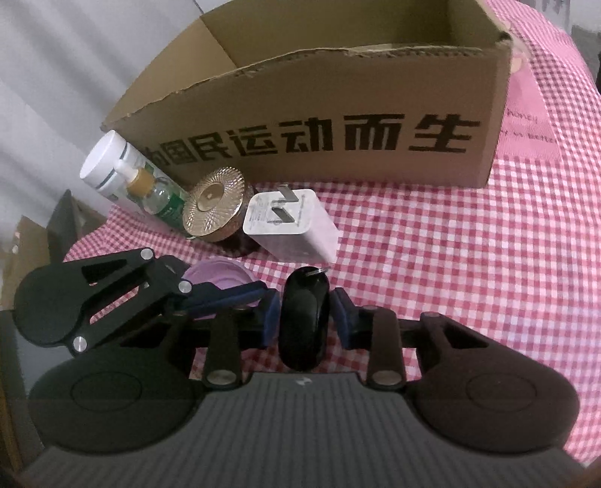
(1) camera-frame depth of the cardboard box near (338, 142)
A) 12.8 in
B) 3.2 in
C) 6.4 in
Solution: C
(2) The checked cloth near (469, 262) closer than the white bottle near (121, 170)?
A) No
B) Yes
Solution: B
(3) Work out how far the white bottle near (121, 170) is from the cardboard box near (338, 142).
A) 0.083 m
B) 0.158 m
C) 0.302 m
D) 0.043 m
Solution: B
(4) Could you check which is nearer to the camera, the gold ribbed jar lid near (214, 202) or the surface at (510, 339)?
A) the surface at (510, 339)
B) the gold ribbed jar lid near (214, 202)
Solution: A
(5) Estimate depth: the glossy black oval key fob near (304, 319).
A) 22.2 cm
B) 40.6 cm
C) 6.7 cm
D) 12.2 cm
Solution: D
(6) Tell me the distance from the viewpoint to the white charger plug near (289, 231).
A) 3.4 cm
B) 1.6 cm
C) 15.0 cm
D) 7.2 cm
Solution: C
